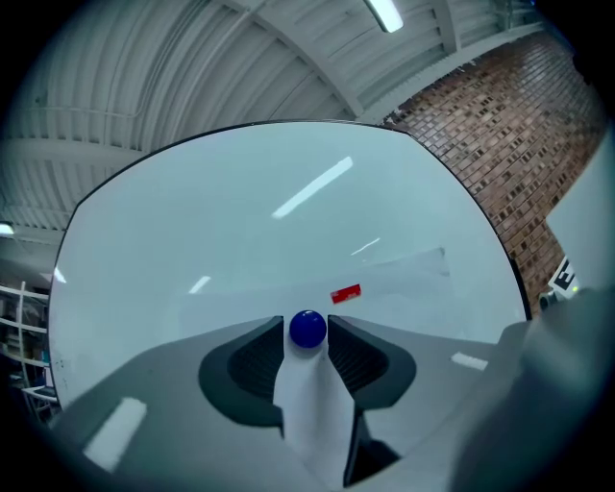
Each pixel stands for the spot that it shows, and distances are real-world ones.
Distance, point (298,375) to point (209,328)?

0.089 metres

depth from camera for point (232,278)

0.129 metres

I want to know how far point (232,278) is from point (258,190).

0.117 metres

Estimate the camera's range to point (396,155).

0.294 metres

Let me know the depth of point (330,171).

0.218 metres

